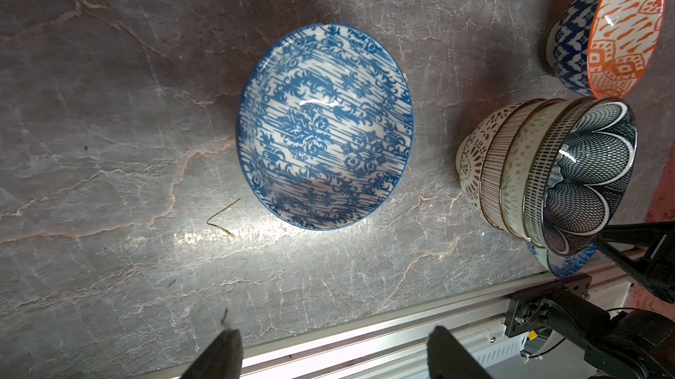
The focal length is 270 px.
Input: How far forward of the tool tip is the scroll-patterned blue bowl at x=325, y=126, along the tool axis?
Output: I'd say 0.148 m.
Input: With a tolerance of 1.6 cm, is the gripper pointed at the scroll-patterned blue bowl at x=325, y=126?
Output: No.
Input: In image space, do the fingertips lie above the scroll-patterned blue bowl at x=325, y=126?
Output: No.
